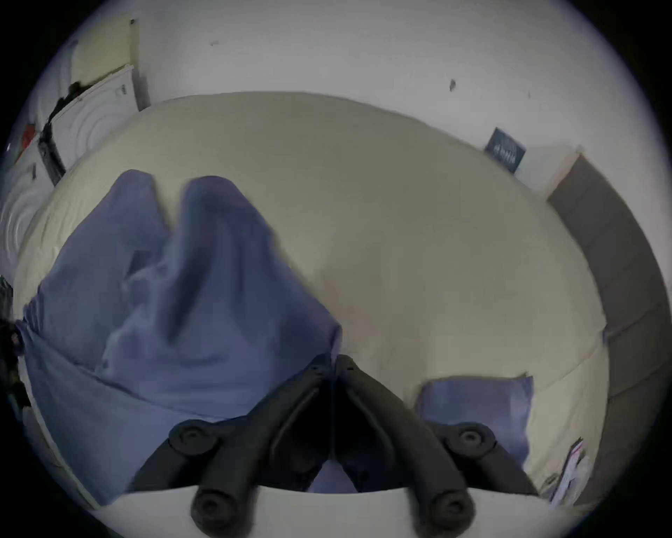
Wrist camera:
Query: depth from camera for pixel 186,182
Answer in centimeters. Tell me briefly.
Result: 18.1 cm from the camera.
Query: How far does pixel 313,116 lie from the point of view of this shot? Answer in centimeters. Tell me briefly.
Result: Its depth is about 35.7 cm.
Query: Is distance camera to pixel 490,360 smaller than 6 cm?
Result: No
Query: How far does the camera sit from pixel 452,160? Answer in centimeters. Tell me briefly.
Result: It's roughly 37.9 cm from the lens.
Query: Depth reading at pixel 249,259? Answer in centimeters. Tell me briefly.
Result: About 15.6 cm.
Query: Tell me the distance between pixel 253,307 and pixel 470,343. Answer in centimeters. Tell me briefly.
Result: Roughly 18.6 cm in a straight line.
Query: I want to know how far pixel 470,343 is from the camera. Answer in centimeters. Tell me briefly.
Result: I'd estimate 14.2 cm.
Query: Does pixel 253,307 fall at a range of less than 20 cm from the camera?
Result: Yes
